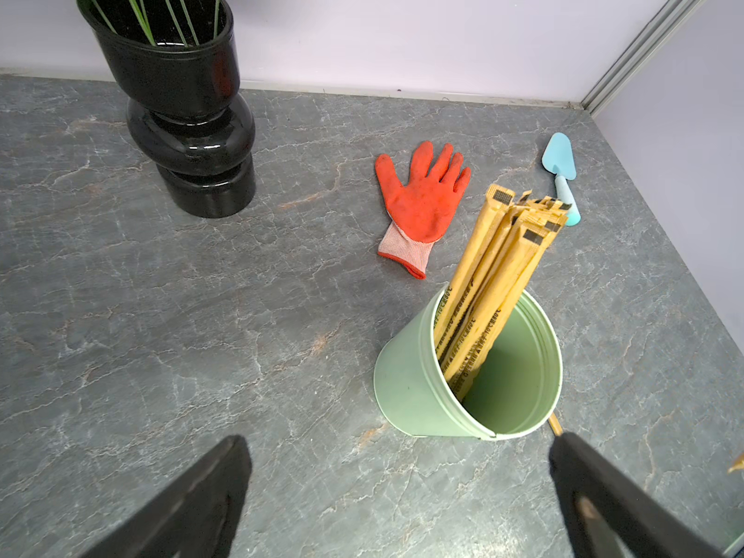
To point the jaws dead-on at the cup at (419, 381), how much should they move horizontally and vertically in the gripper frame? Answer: 0.018 metres right, 0.071 metres down.
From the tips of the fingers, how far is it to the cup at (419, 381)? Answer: 0.123 metres.
